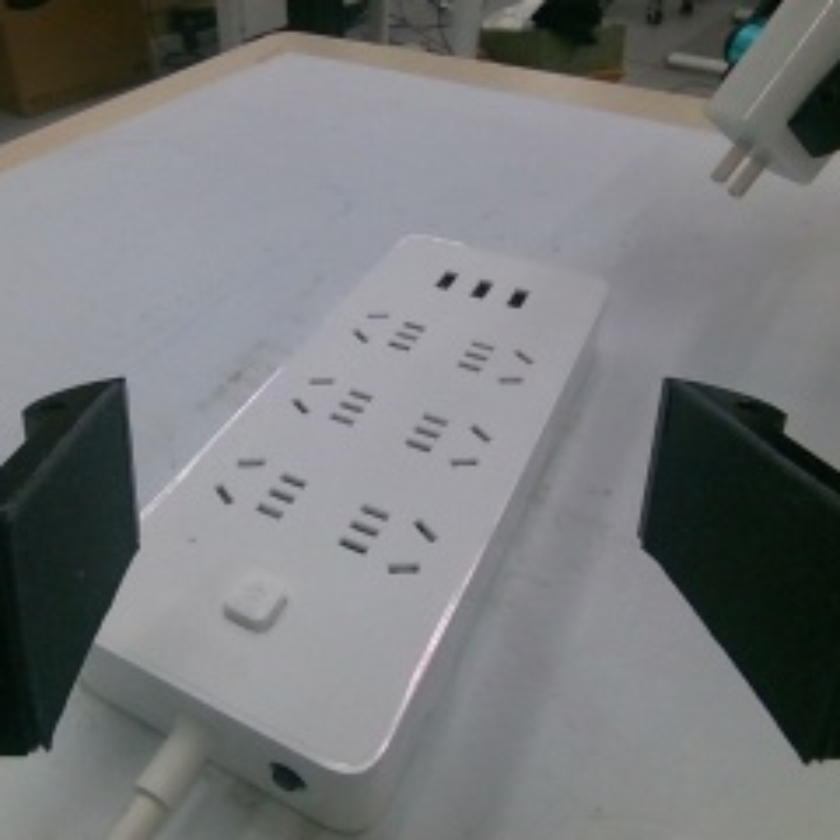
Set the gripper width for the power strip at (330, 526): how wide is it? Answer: Around 8.6 cm, I'd say.
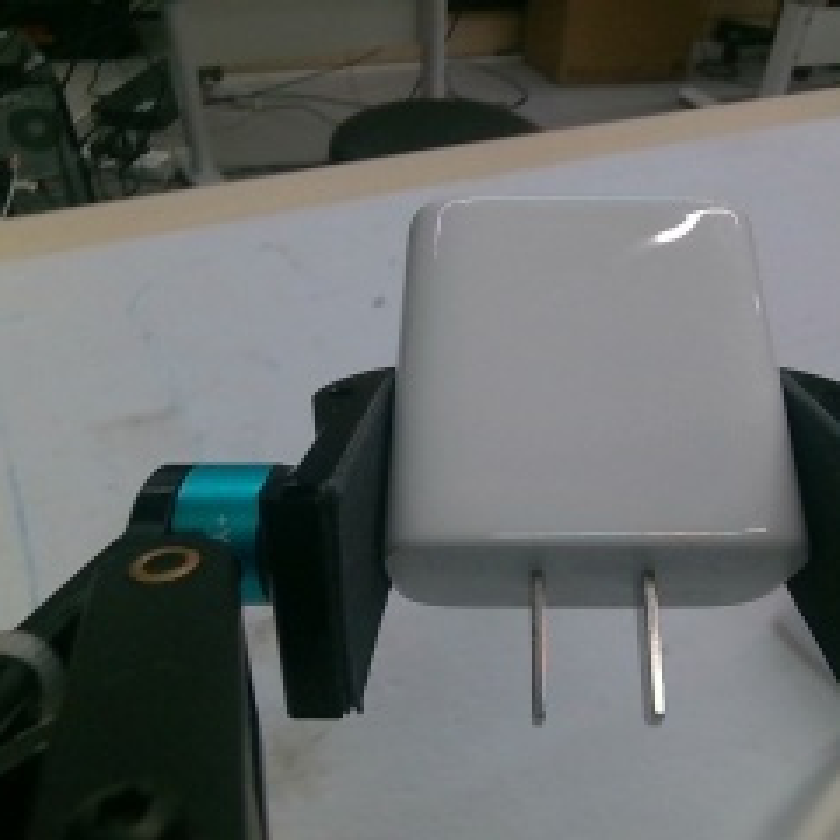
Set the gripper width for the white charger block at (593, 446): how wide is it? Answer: Around 4.9 cm, I'd say.
